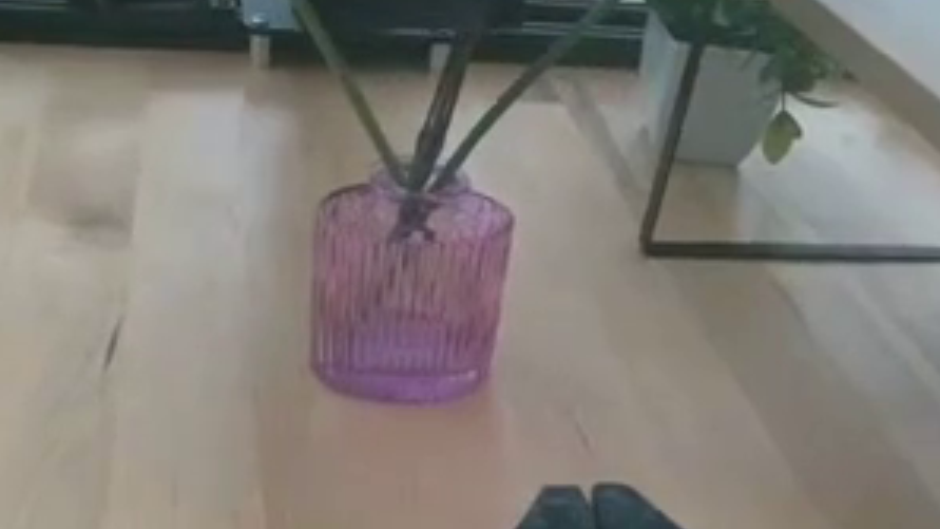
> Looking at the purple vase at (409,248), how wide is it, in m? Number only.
0.06
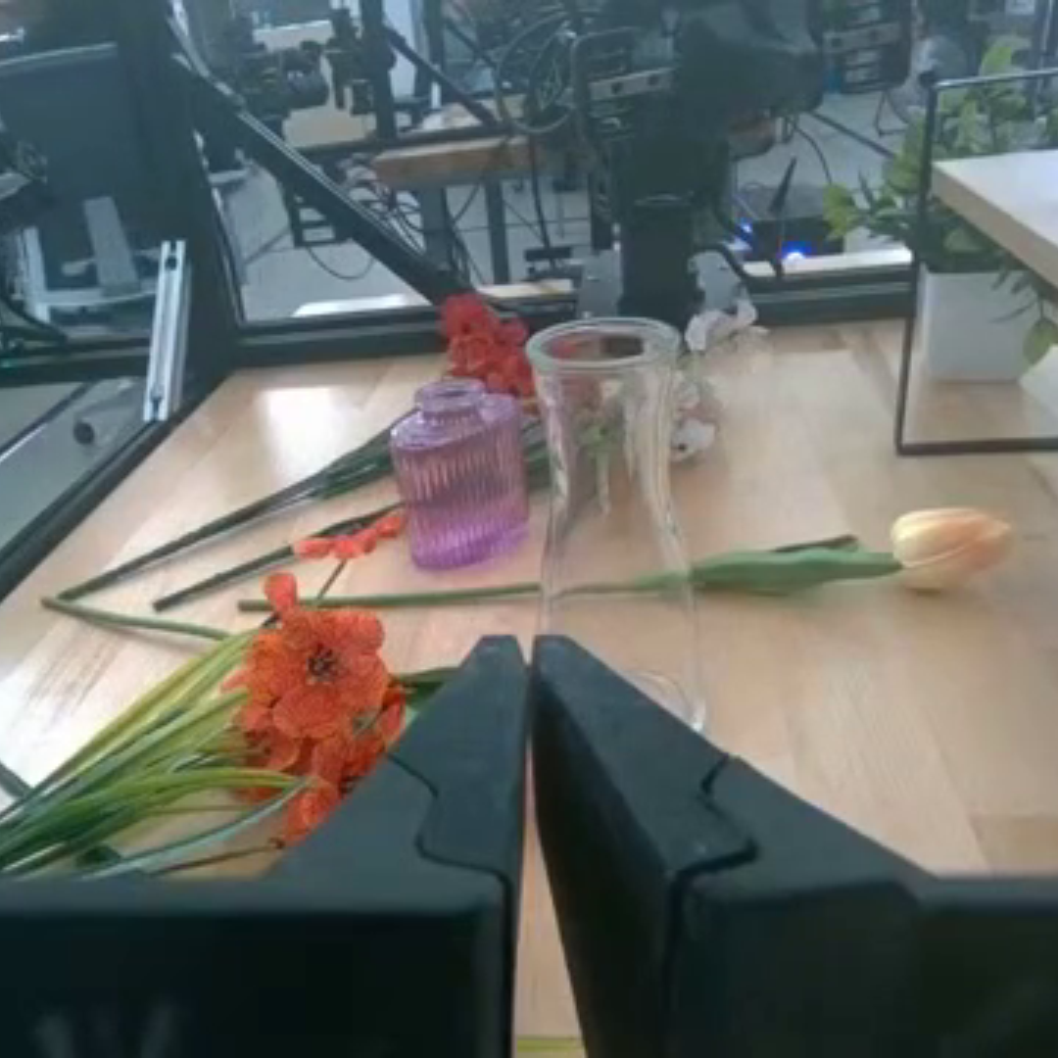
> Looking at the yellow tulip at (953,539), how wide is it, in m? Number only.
0.03
